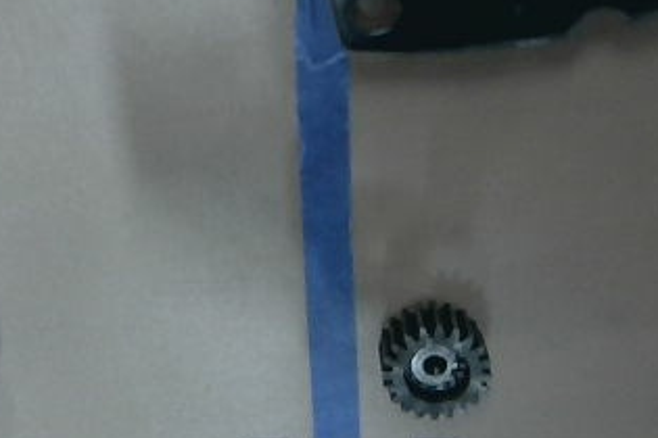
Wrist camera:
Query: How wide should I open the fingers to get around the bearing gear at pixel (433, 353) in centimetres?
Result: 2.2 cm
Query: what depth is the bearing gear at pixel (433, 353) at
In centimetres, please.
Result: 19.2 cm
